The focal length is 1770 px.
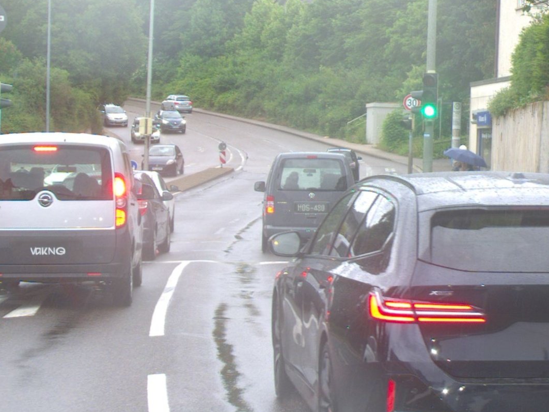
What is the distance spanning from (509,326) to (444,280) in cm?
33

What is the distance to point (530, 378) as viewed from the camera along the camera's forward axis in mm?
7359

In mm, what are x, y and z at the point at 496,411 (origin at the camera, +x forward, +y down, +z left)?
(7370, 854, -927)

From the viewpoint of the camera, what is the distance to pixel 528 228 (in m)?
7.37

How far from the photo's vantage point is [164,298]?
20.2 meters

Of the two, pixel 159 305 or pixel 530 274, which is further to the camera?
pixel 159 305

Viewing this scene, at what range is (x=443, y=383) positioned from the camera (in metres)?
7.35

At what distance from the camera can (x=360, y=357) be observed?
736 cm

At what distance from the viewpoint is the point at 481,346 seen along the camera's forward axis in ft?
24.2

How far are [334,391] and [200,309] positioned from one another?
11.3m

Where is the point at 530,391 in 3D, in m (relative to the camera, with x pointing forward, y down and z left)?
(7.32, 0.76, -1.06)

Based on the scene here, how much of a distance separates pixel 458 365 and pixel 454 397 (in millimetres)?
143

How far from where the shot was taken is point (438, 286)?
739 cm

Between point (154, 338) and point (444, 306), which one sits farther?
point (154, 338)

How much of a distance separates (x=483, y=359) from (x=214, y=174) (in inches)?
2827

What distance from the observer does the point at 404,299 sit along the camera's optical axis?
743 centimetres

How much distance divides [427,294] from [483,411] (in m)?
0.54

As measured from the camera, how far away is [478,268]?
7311 millimetres

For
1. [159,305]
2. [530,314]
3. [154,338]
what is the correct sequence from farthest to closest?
[159,305], [154,338], [530,314]

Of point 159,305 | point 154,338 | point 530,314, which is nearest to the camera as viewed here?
point 530,314

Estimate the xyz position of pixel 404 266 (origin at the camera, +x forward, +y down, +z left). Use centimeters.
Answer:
(745, 25, -55)

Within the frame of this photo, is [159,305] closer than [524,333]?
No

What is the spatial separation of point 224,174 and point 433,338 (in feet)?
236
